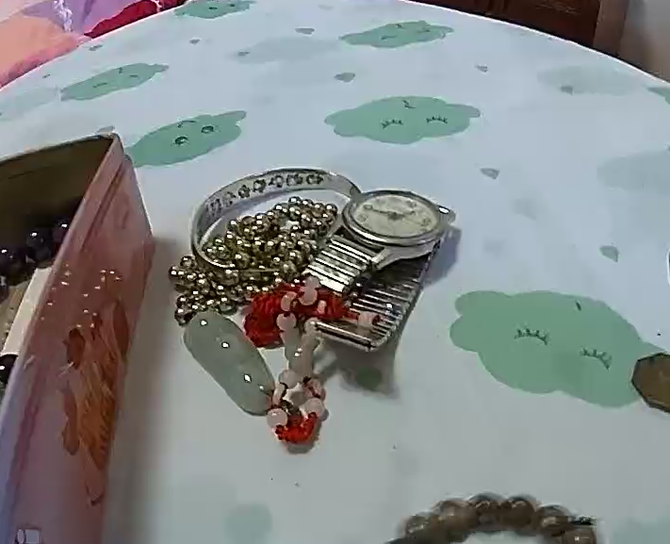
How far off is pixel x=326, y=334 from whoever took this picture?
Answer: 159 millimeters
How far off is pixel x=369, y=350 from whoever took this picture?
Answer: 161 millimeters
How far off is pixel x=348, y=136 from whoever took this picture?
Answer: 265 millimeters
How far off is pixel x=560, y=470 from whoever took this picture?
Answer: 131 millimeters
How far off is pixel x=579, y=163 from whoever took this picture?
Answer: 240 millimeters
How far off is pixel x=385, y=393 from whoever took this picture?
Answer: 154 millimeters
